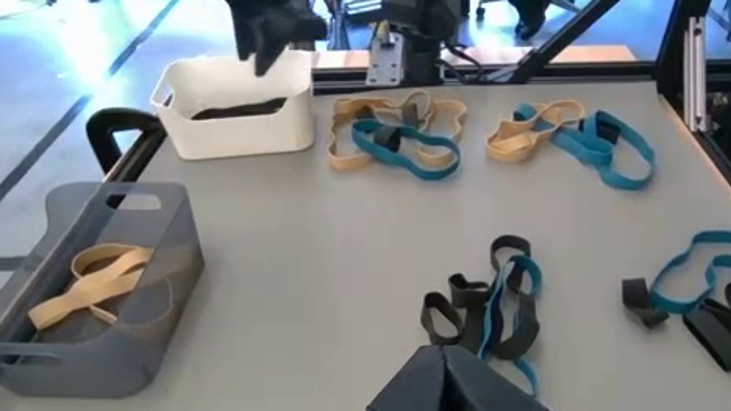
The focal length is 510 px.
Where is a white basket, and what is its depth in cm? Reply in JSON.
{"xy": [203, 83], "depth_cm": 71.8}
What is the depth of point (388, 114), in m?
0.689
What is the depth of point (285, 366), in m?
0.420
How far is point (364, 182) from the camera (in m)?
0.602
